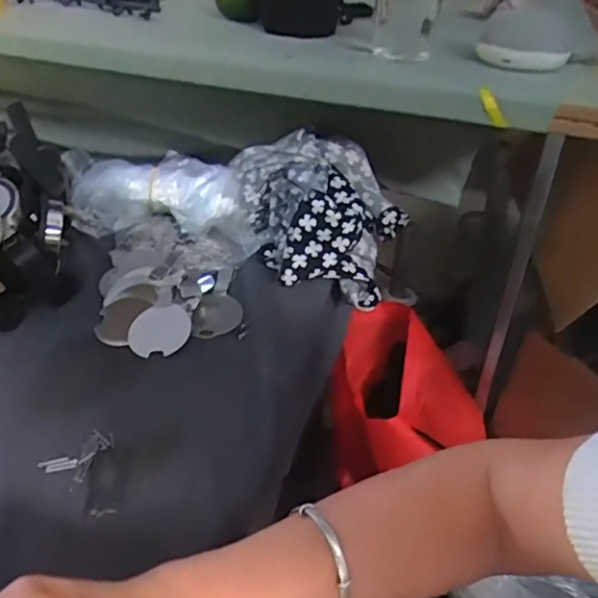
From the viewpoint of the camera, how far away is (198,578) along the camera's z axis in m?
0.289

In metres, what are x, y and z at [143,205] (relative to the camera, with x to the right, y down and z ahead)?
(-0.171, -0.103, 0.639)

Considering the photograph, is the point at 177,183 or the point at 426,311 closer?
the point at 177,183

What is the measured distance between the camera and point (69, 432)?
1.410 feet

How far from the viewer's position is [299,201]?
0.585 metres

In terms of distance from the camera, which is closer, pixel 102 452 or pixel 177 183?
pixel 102 452

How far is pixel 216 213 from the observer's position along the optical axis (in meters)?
0.603

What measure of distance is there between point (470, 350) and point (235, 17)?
669 millimetres

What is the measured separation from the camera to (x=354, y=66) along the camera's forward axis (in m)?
0.603

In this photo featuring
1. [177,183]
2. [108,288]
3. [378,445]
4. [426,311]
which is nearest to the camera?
[108,288]

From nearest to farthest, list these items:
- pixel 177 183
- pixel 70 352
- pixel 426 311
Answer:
pixel 70 352
pixel 177 183
pixel 426 311

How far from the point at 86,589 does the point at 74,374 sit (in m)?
0.246

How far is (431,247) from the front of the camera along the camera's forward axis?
957 millimetres

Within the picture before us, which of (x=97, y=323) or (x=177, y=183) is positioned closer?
(x=97, y=323)

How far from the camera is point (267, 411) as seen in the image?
1.522 feet

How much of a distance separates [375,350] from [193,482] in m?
0.529

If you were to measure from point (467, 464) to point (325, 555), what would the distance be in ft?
0.330

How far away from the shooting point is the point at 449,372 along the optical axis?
2.845ft

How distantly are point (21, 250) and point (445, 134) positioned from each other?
480mm

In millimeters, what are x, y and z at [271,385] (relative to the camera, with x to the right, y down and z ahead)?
(-23, 72, 484)

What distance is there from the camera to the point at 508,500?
32.5 centimetres

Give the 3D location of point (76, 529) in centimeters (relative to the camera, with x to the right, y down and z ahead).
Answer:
(-14.0, 14.5, 36.6)

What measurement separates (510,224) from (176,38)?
53.6 centimetres
